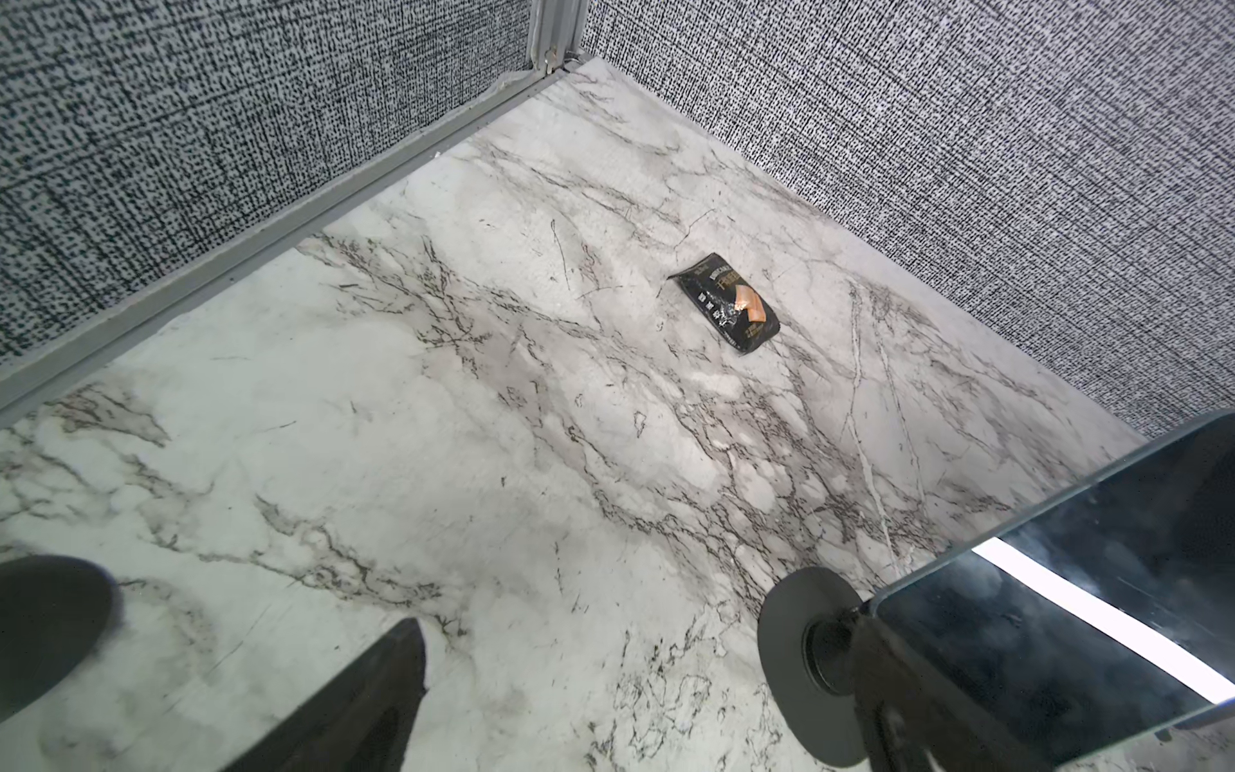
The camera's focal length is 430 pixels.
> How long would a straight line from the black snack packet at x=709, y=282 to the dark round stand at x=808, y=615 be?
About 7.9 inches
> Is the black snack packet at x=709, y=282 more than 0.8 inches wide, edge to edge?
Yes
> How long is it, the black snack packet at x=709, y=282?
About 2.8 inches
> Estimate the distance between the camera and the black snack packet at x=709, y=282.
About 12.0 inches
